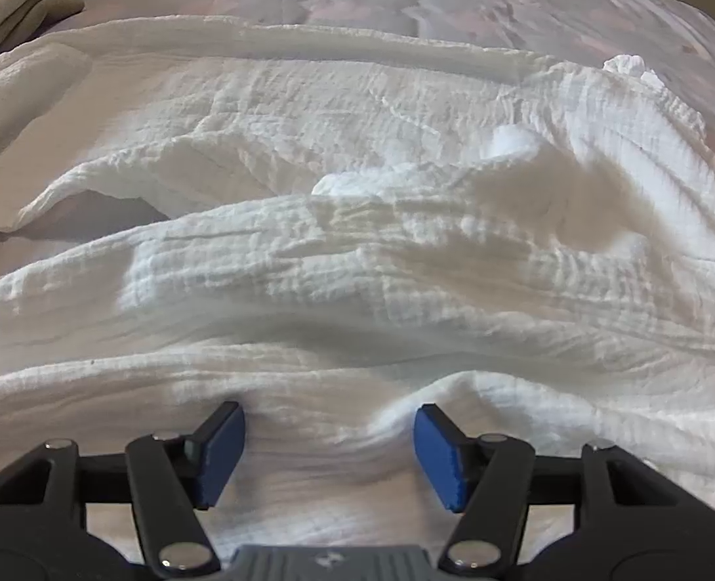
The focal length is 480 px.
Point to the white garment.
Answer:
(340, 274)

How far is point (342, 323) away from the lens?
158mm

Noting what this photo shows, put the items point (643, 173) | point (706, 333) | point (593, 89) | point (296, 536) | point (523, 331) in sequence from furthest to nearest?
1. point (593, 89)
2. point (643, 173)
3. point (706, 333)
4. point (523, 331)
5. point (296, 536)

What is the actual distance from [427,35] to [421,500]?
435 mm

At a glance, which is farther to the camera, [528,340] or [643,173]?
[643,173]

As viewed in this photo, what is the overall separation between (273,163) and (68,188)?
11.2cm

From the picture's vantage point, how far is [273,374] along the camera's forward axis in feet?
0.489

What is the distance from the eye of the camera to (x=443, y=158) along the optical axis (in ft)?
0.972

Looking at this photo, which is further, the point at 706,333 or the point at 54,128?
the point at 54,128

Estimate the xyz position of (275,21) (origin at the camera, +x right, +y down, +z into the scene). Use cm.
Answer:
(-8.1, -27.5, 44.6)

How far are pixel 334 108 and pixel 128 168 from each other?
0.158 m

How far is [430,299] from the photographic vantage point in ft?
0.521

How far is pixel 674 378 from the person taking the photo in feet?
0.569

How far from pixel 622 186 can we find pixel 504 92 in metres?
0.128

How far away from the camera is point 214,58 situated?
37.8 centimetres

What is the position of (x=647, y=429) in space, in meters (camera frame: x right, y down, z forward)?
(0.100, 0.047, 0.143)

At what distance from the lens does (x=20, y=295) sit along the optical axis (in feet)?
0.496

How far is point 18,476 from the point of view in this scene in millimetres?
67
